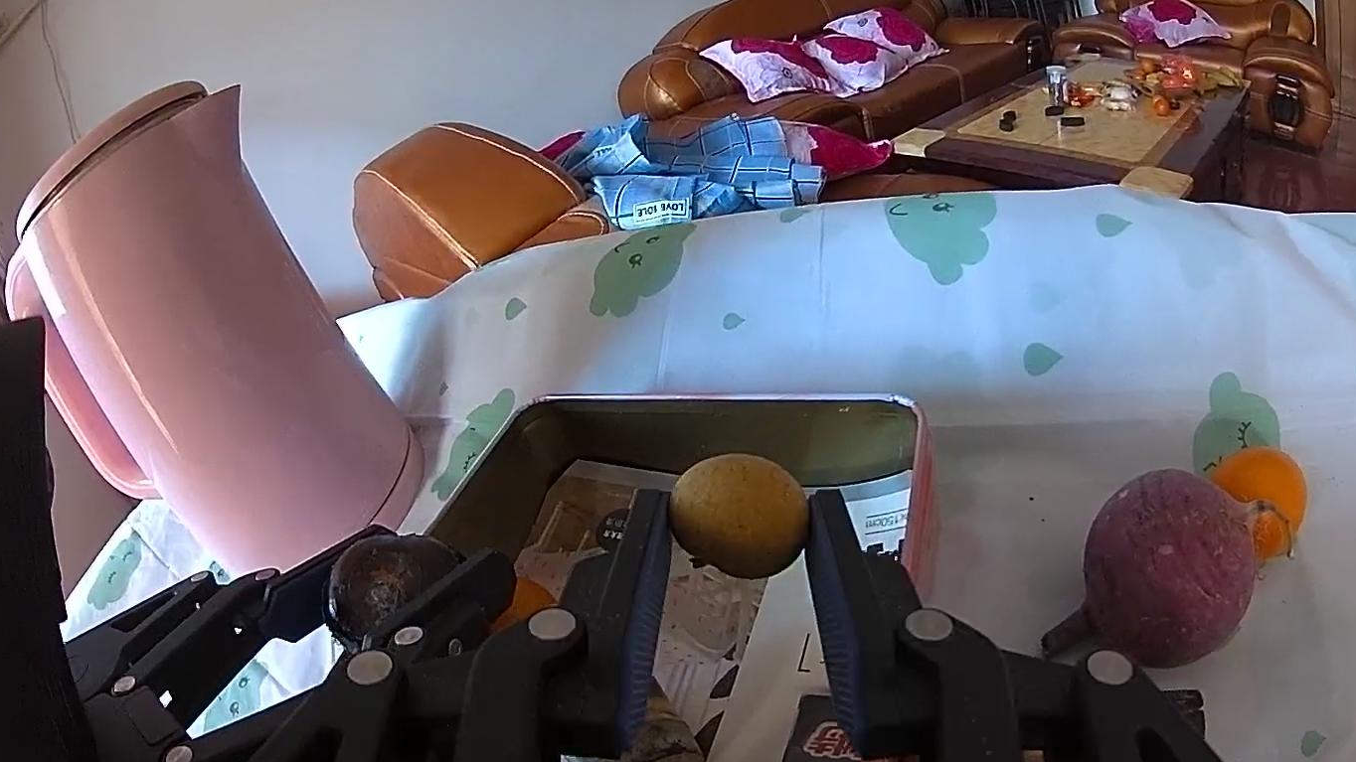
### in this photo, which way does the dark round fruit at x=380, y=574 have to slide to end up at the purple fruit at x=1170, y=551: right or left?
right

### Which direction, right or left, gets the dark round fruit at x=380, y=574 over to the yellow-brown round fruit at x=739, y=511?
right

### Please say whether the yellow-brown round fruit at x=739, y=511 is narrow enough for gripper fingers that open to 50 mm. Answer yes or no.
yes

